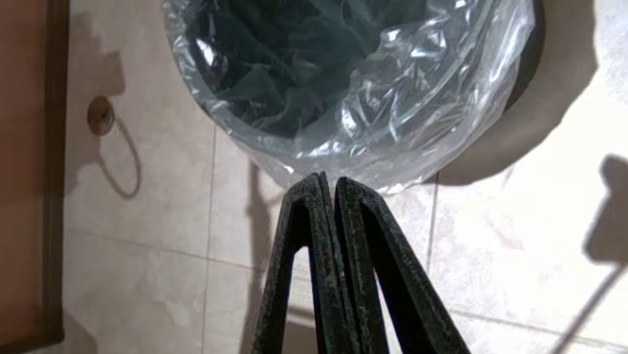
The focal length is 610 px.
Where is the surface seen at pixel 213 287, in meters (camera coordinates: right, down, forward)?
(-0.139, 0.151, 0.820)

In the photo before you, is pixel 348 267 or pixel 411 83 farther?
pixel 411 83

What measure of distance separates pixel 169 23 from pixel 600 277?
45.0 cm

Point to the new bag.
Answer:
(402,116)

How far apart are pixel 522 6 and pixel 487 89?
0.049 metres

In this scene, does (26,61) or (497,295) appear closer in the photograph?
(497,295)

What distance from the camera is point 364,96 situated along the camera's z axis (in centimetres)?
38.4

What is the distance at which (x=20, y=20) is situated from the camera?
2.956 feet

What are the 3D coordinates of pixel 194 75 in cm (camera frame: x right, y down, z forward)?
(-9.1, -7.6, 46.2)

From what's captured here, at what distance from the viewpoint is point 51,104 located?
0.956 meters

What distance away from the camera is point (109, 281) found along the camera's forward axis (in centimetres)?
92.6

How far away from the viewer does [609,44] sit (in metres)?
0.574

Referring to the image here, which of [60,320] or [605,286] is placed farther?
[60,320]

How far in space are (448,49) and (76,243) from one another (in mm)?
780

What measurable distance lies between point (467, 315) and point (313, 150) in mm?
330

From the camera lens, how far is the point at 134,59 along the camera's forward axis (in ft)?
2.906

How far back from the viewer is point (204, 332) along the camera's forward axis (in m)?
0.830

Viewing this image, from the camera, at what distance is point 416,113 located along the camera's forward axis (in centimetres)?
37.5
